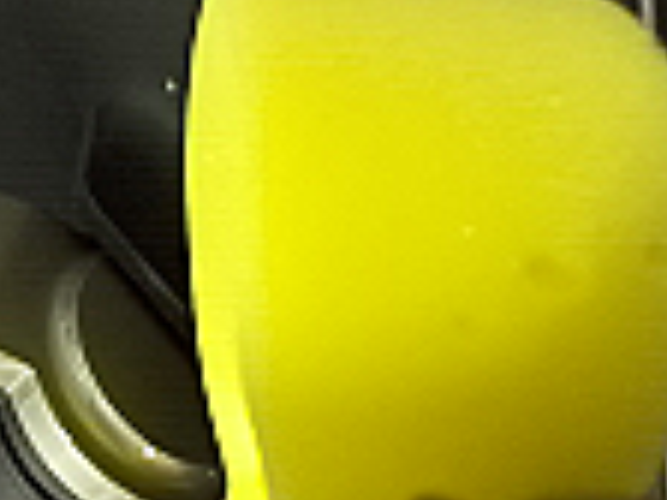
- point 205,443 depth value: 7.3 inches
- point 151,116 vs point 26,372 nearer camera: Point 26,372
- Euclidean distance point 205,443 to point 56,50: 7.9 inches
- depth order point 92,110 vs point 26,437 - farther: Point 92,110
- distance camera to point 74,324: 6.8 inches
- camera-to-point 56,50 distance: 9.5 inches
